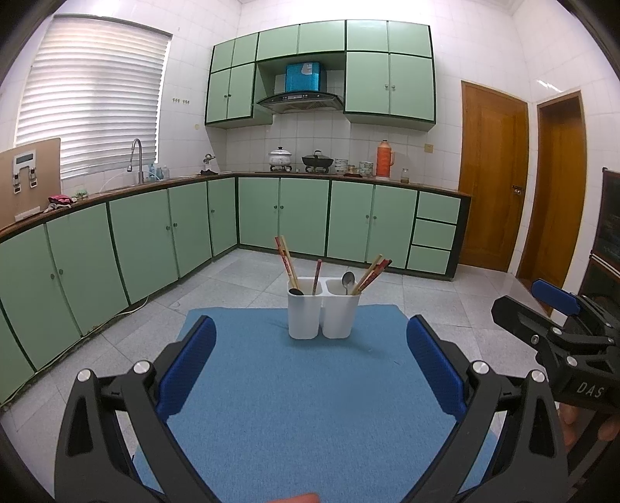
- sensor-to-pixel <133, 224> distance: 117 cm.
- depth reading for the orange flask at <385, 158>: 178 cm.
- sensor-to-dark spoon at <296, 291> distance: 46 cm.
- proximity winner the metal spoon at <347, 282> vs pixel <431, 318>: The metal spoon at <347, 282>.
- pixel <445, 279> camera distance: 189 cm.
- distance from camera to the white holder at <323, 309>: 48 cm.
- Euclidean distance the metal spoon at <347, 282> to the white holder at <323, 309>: 9 cm.
